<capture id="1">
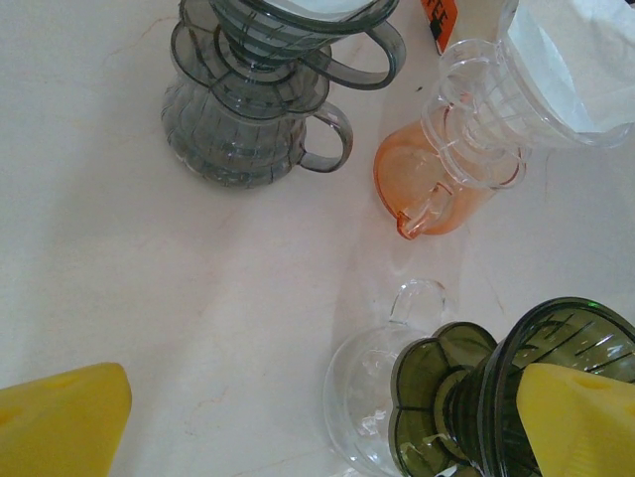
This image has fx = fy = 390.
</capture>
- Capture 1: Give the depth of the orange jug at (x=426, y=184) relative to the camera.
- 0.301 m
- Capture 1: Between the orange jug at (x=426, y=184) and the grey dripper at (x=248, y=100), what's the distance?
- 0.154 m
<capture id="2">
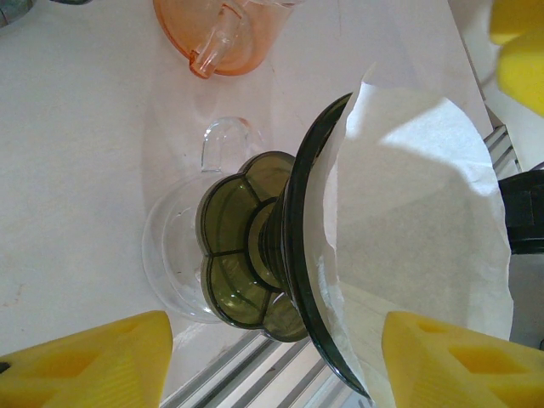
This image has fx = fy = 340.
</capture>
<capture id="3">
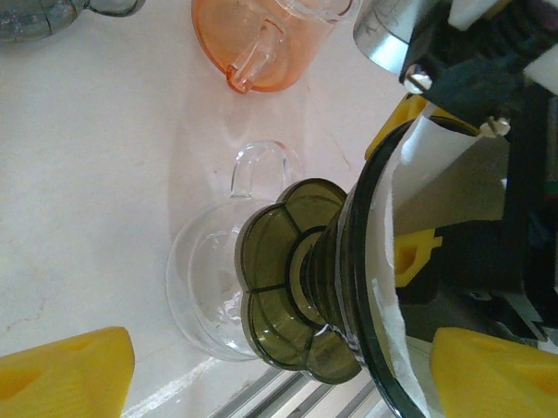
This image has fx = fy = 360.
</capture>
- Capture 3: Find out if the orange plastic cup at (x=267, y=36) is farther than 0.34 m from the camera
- No
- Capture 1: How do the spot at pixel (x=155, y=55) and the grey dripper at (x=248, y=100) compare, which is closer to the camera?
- The grey dripper at (x=248, y=100)
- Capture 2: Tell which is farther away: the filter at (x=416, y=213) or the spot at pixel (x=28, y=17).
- The spot at pixel (x=28, y=17)
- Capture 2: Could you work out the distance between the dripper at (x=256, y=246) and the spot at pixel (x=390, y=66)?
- 0.378 m
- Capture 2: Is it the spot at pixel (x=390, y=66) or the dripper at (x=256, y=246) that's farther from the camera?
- The spot at pixel (x=390, y=66)
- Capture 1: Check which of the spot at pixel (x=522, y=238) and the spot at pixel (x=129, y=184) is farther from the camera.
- The spot at pixel (x=522, y=238)
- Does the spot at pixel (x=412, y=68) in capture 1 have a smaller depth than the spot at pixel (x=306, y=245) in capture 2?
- No
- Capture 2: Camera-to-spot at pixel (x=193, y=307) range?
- 0.242 m
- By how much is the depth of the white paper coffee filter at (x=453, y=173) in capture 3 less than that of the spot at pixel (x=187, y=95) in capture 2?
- 0.137 m
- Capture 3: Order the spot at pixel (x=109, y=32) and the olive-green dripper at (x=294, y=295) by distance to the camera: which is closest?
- The olive-green dripper at (x=294, y=295)
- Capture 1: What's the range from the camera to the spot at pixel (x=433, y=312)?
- 0.337 m
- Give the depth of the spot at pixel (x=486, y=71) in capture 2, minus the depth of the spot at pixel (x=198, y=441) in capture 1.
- 0.371 m
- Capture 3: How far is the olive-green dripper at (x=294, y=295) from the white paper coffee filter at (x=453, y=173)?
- 0.082 m
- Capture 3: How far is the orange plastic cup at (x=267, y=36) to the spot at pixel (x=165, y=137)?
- 0.093 m
